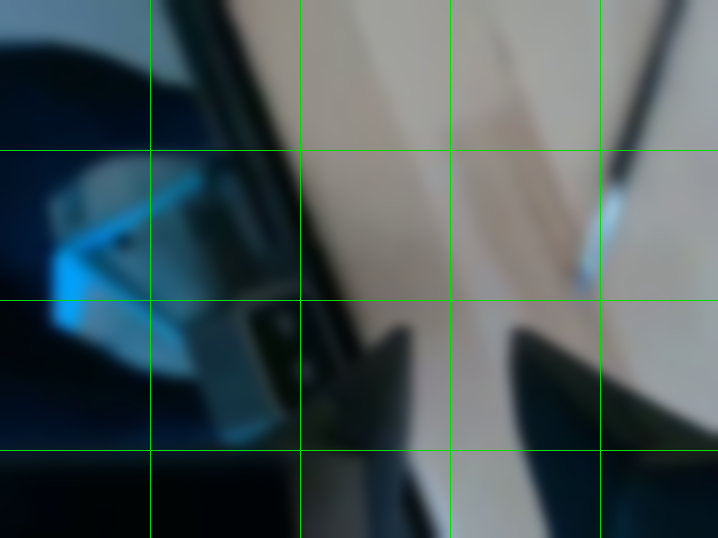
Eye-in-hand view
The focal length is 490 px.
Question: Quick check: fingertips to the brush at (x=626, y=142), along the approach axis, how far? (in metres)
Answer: 0.076 meters.

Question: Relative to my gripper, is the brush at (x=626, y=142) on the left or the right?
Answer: Right.

